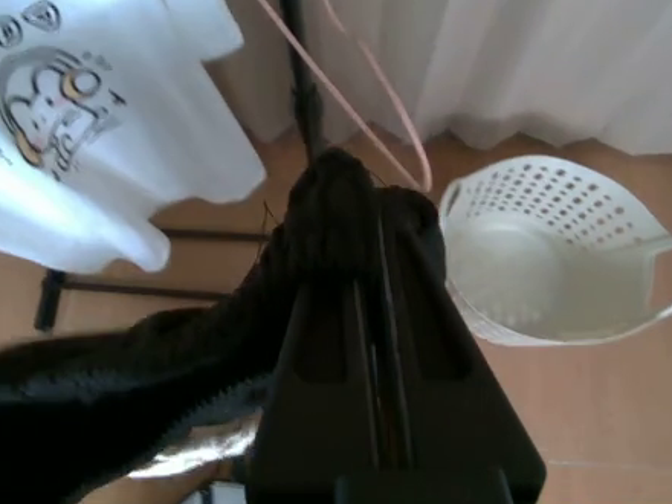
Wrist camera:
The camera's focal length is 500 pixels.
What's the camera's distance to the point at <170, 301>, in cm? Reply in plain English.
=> In camera coordinates, the point at <170, 301> has a depth of 129.3 cm.
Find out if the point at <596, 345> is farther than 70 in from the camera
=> No.
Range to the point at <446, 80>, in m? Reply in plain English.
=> The z-distance from the camera to the point at <446, 80> is 1.094 m.
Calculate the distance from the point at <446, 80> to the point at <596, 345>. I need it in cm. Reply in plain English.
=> Measured point to point, the point at <446, 80> and the point at <596, 345> are 73.8 cm apart.
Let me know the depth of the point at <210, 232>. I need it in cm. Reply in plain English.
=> The z-distance from the camera to the point at <210, 232> is 133.3 cm.
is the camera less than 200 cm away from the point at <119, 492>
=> Yes.
